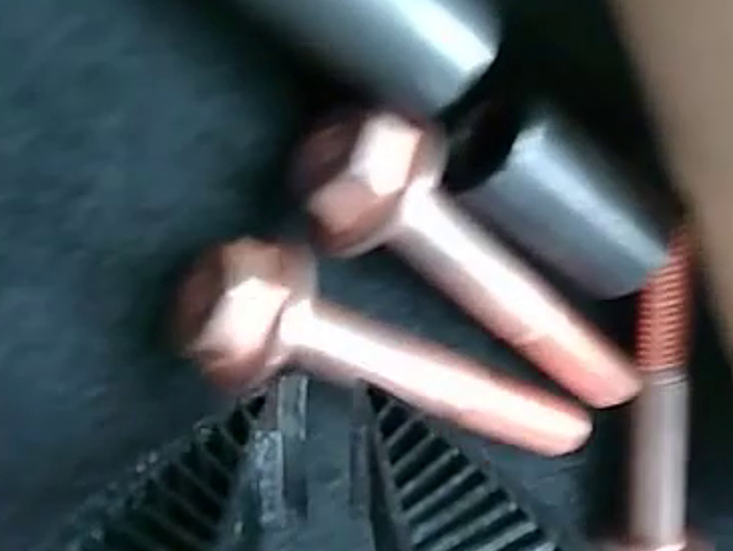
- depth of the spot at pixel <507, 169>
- 114 millimeters.
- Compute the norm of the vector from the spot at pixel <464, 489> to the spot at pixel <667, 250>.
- 53 millimeters.
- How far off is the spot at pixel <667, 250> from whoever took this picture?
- 131 millimeters.
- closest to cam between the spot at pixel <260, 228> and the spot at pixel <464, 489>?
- The spot at pixel <464, 489>.
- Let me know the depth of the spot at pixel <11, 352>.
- 117 millimeters.
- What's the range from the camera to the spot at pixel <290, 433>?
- 114 millimeters.
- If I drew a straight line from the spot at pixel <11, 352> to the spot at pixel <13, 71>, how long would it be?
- 35 millimeters.
